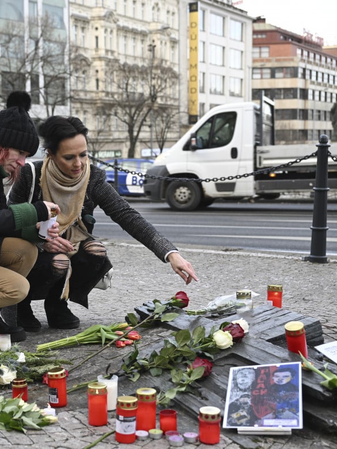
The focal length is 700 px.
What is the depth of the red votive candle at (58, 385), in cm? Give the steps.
Opposite edges: (57, 367), (57, 407)
Real size ≈ 19.7 cm
Size in pixels = 407 - 367 = 40 px
Depth = focal length * real size / size in pixels = 700 * 19.7 / 40 = 344.8 cm
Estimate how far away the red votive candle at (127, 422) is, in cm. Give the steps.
Opposite edges: (127, 395), (125, 443)
Real size ≈ 20.3 cm
Size in pixels = sqrt((127 - 125)^2 + (443 - 395)^2) = 48 px
Depth = focal length * real size / size in pixels = 700 * 20.3 / 48 = 296.0 cm
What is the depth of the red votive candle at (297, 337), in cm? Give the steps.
Opposite edges: (294, 321), (298, 354)
Real size ≈ 16.6 cm
Size in pixels = sqrt((298 - 294)^2 + (354 - 321)^2) = 33 px
Depth = focal length * real size / size in pixels = 700 * 16.6 / 33 = 352.1 cm
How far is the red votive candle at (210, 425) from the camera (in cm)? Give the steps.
Opposite edges: (209, 406), (209, 444)
Real size ≈ 16.3 cm
Size in pixels = 444 - 406 = 38 px
Depth = focal length * real size / size in pixels = 700 * 16.3 / 38 = 300.3 cm
